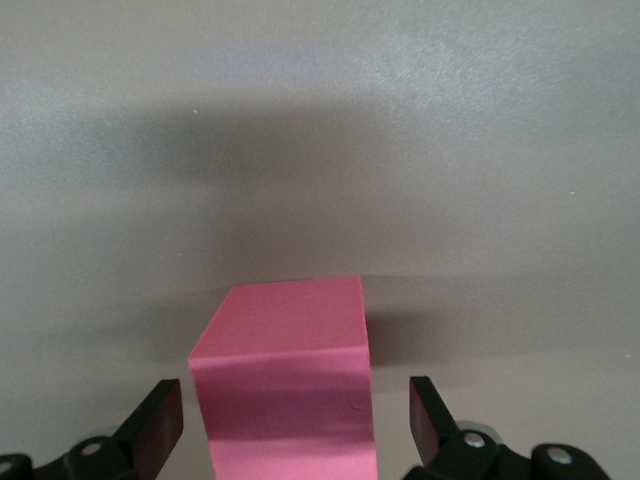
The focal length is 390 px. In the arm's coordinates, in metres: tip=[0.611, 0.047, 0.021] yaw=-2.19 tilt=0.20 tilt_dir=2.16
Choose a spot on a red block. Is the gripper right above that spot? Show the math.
Red block: pixel (285, 384)
Where the gripper would land: (297, 382)
Offset right in the image ≈ 0.002 m
Offset up in the image ≈ 0.027 m
Image right, in the arm's axes = (cos(yaw), sin(yaw)) = (cos(-2.19), sin(-2.19)) = (-0.580, -0.814)
Image up, in the arm's axes = (-sin(yaw), cos(yaw)) = (0.814, -0.580)
Move = offset right * image right + offset up * image up = 0.002 * (-0.580, -0.814) + 0.027 * (0.814, -0.580) = (0.021, -0.017) m
Goal = tip + move = (0.611, 0.047) + (0.021, -0.017) = (0.632, 0.030) m
Distance to move = sqrt(0.021^2 + (-0.017)^2) = 0.027 m
Lined up (within 0.02 m)? 0.027 >= 0.02, so no
